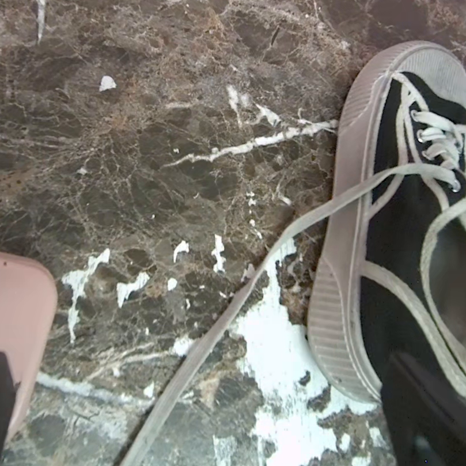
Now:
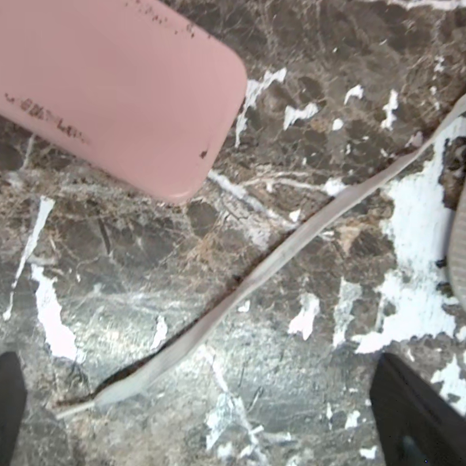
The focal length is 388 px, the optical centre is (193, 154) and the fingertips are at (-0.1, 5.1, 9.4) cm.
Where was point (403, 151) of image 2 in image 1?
[240, 286]
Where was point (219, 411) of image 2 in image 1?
out of view
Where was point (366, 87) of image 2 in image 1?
[190, 240]
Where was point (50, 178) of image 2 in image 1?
out of view
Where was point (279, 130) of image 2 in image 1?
[115, 309]
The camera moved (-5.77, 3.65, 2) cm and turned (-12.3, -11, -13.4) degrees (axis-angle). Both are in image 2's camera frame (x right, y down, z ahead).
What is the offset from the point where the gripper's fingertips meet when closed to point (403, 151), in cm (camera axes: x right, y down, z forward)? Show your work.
In image 1: (240, 286)
Lens distortion: small
Corrected for the turn = (240, 286) rotated by (12.3, 11, 13.4) degrees = (291, 217)
Shift in x = 291 - 403 = -112 px
Pixels from centre = 291 - 193 = 98 px
Depth = (focal length · move right - pixels from centre · move ahead) / shift = (388 · (-5.77) - 98 · 2) / (-112) = (-2238.76 - 196) / (-112) = -2434.76 / (-112) = 21.7 cm
Right of the camera = (x - centre x) · depth / focal length = (403 - 193) · 21.7 / 388 = 11.7 cm
Down from the camera = (y - centre y) · depth / focal length = (151 - 154) · 21.7 / 388 = -0.2 cm
Offset = (right, down, depth) - fingertips = (11.7, -0.2, 21.7) - (-0.1, 5.1, 9.4) = (11.8, -5.3, 12.3) cm
Would the fingertips close on that exact spot? no
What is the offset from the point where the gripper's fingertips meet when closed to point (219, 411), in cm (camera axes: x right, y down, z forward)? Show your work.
In image 1: out of view, so can't triangulate
Depth by eye ≈ 20.5 cm
Right of the camera ≈ 1.4 cm
Down from the camera ≈ 12.7 cm
Offset = (right, down, depth) - fingertips = (1.4, 12.7, 20.5) - (-0.1, 5.1, 9.4) = (1.5, 7.6, 11.1) cm
Would the fingertips close on that exact spot? no
